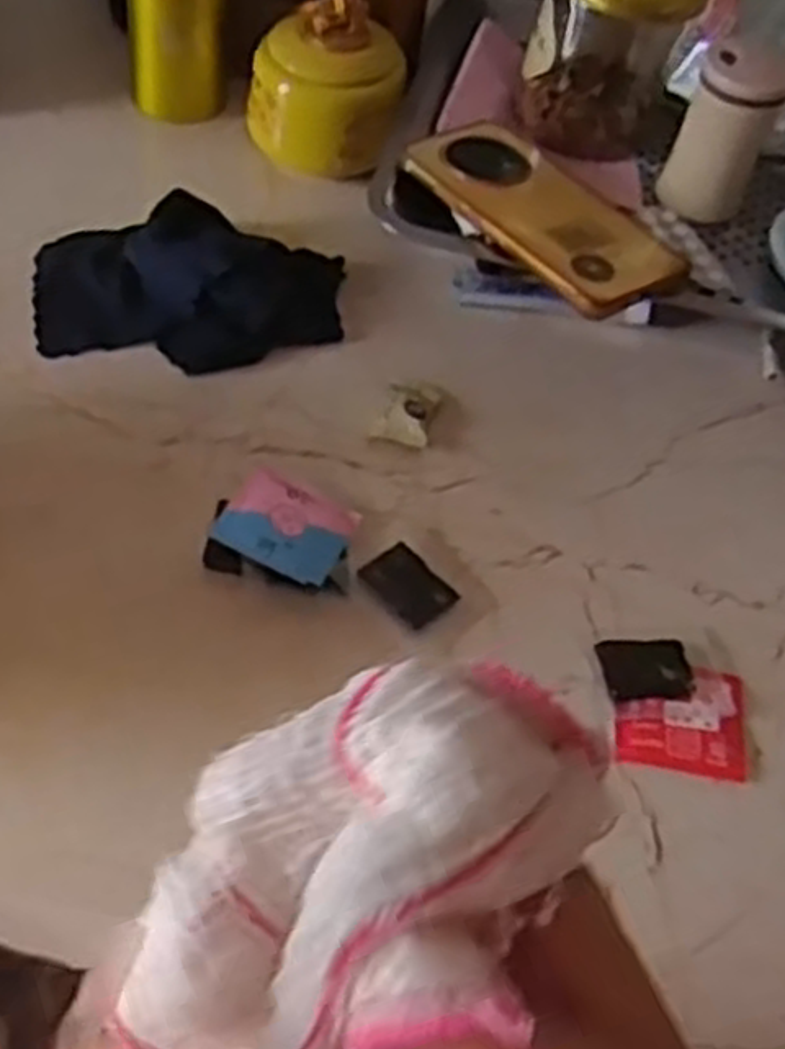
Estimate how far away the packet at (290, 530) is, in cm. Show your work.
Endpoints: (214, 515), (348, 554)
Actual size ~ 6.9 cm
Size in pixels = sqrt((348 - 214)**2 + (554 - 515)**2) = 140 px
Focal length ~ 1150 px
Depth = focal length * actual size / size in pixels = 1150 * 6.9 / 140 = 56.7 cm
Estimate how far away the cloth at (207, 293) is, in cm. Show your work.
Endpoints: (32, 273), (343, 283)
Actual size ~ 17.8 cm
Size in pixels = sqrt((343 - 32)**2 + (283 - 273)**2) = 311 px
Depth = focal length * actual size / size in pixels = 1150 * 17.8 / 311 = 65.8 cm
